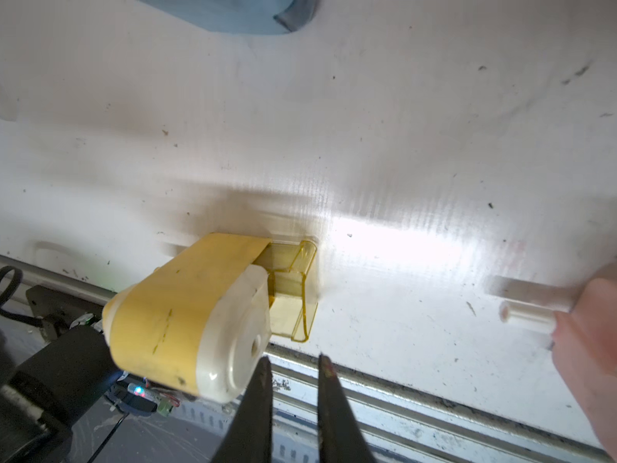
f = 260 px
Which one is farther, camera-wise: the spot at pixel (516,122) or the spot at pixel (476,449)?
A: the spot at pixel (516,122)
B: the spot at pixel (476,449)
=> B
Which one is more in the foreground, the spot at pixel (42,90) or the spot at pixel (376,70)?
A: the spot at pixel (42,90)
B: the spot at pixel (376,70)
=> B
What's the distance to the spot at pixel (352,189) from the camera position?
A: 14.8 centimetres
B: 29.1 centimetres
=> A
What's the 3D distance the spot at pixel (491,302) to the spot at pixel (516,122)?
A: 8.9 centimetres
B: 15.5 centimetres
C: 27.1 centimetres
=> A
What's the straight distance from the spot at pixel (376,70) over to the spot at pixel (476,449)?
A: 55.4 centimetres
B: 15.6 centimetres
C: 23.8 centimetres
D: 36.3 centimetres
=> C
